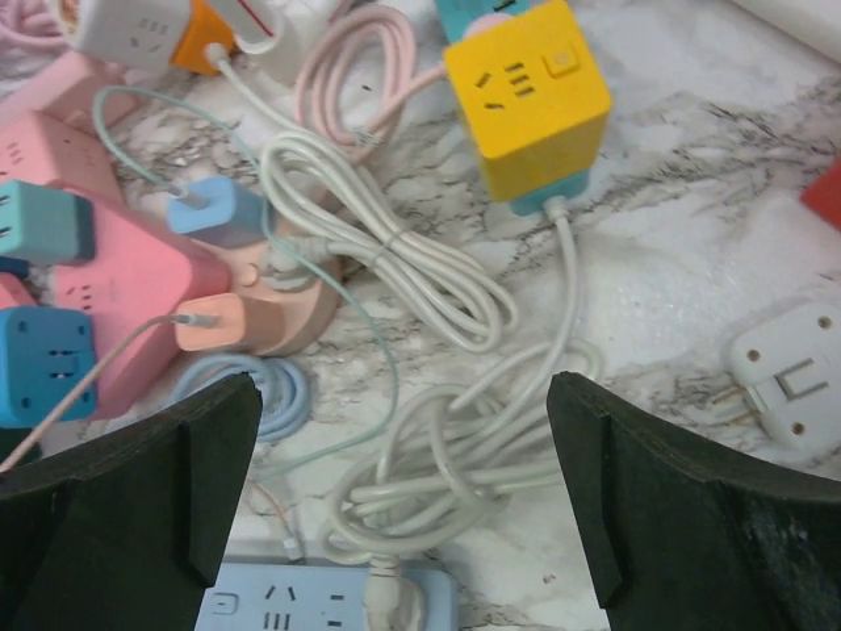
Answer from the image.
If the gripper's shell got scuffed by the plug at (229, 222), which side, left or right in the camera's view, would the scuff most likely be on? -> left
Suppose the pale blue power strip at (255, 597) is slid to the left in the camera's view while the gripper stays still. Relative to the gripper, is the pale blue power strip moving toward it or away from it? -> away from it
Would tapping the plug from the right move it closer to the middle of the image? -> no
If y counts upward from the bottom of the image, does max(y of the plug, y of the pale blue power strip) equal the y of the plug? -> yes
